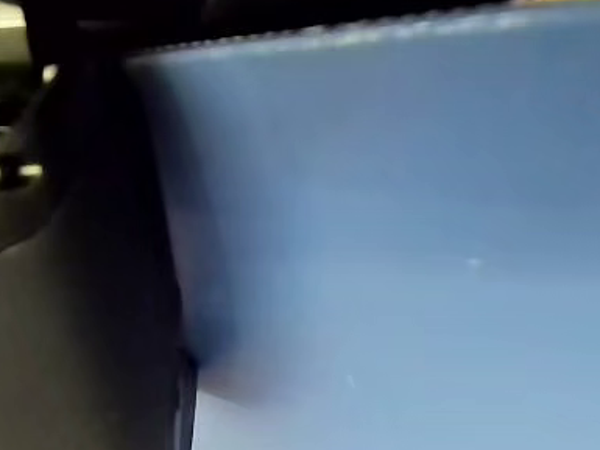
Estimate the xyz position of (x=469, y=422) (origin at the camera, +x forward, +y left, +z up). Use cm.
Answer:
(8.6, -2.7, -3.2)

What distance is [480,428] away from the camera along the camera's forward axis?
0.282ft

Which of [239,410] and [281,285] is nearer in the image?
[281,285]

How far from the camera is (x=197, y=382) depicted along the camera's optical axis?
10.0 cm

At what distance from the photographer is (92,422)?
0.072 m

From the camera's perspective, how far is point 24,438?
73 millimetres

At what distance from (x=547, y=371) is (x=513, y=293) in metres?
0.014

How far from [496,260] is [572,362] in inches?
0.72

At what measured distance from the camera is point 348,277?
3.02 inches

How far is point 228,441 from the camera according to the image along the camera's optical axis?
4.48 inches

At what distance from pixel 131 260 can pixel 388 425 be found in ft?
0.191

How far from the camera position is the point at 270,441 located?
4.44 inches

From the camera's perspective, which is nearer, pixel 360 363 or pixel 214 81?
pixel 214 81

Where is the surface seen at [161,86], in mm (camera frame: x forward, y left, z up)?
(64, 20, 20)

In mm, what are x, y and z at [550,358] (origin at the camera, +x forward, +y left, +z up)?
(73, -34, -18)

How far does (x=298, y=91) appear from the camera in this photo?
0.061 metres

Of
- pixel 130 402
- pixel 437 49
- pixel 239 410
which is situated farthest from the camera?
pixel 239 410

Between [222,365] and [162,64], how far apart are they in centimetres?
6.4

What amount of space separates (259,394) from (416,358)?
0.124 ft

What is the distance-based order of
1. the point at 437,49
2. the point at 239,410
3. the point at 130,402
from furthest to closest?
the point at 239,410, the point at 130,402, the point at 437,49

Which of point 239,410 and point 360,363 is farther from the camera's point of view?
point 239,410

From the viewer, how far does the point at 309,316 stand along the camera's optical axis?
0.280 ft

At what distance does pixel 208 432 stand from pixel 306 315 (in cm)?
4.8
